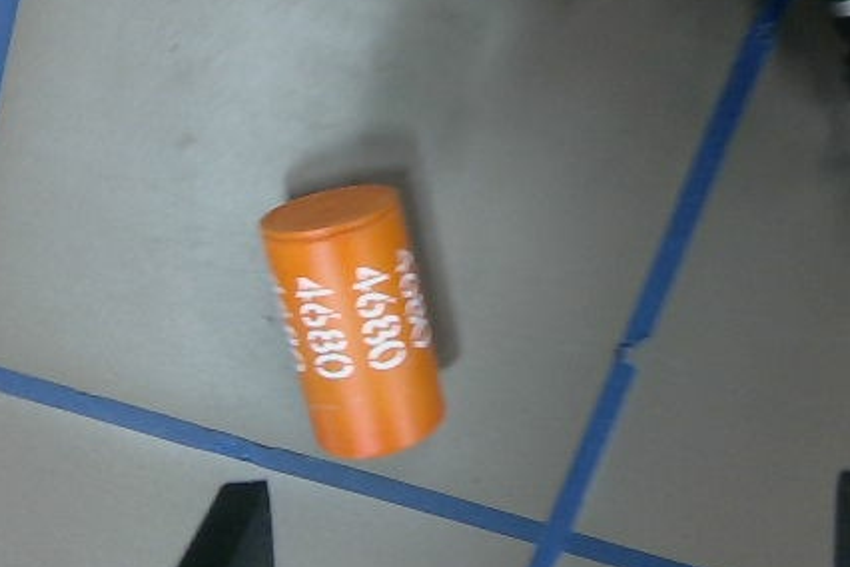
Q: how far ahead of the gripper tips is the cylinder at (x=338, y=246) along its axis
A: 0.130 m along the approach axis.
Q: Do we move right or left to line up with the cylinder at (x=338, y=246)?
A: Left, no doubt.
